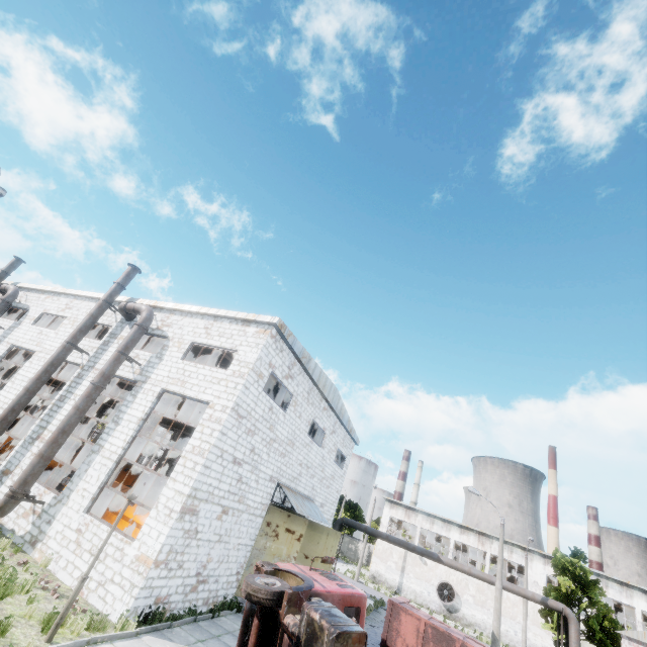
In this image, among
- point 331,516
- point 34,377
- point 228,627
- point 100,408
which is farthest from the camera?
point 100,408

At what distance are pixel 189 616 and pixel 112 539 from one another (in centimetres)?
396

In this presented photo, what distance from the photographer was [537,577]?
36844mm

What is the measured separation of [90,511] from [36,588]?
266 cm

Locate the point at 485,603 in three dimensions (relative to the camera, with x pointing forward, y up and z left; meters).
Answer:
(36.81, -31.81, -18.46)

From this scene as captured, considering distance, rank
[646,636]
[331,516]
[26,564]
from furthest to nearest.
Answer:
[331,516], [646,636], [26,564]

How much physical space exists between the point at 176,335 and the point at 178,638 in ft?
38.0

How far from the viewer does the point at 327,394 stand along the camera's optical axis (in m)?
21.0

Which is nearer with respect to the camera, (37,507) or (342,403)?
(37,507)

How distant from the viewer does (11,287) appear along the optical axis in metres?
22.0

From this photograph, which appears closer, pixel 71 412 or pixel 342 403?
pixel 71 412

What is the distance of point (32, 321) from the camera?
21.0 metres

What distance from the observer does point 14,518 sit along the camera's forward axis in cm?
1277

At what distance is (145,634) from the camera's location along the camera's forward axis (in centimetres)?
975

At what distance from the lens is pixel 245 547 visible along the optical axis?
15070mm

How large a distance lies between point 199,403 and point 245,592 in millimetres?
7816

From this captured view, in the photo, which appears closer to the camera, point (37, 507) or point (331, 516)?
point (37, 507)

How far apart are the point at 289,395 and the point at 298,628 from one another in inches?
424

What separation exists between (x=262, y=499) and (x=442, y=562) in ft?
59.2

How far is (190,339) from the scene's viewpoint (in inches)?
627

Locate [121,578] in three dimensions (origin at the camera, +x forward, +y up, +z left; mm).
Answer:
(10336, -8156, 6444)

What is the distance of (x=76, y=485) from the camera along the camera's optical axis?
1284 cm

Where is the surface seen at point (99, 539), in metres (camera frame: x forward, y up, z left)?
(11.30, -7.54, 7.82)
